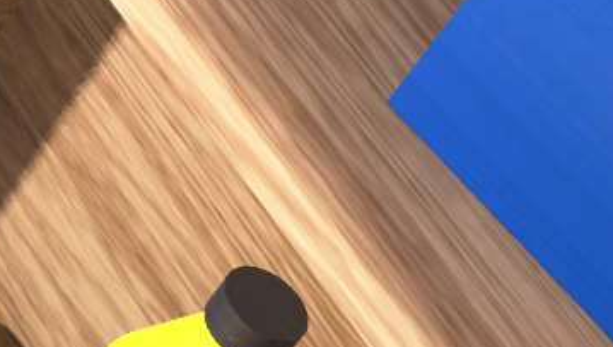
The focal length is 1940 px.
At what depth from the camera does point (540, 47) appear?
1.324 feet

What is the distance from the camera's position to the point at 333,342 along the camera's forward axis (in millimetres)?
673

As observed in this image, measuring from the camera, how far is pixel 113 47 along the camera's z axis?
2.394 ft

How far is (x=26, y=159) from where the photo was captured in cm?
76.8

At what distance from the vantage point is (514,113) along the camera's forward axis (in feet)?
1.346

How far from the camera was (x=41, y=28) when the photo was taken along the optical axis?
29.71 inches

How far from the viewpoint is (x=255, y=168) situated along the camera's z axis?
0.398 meters
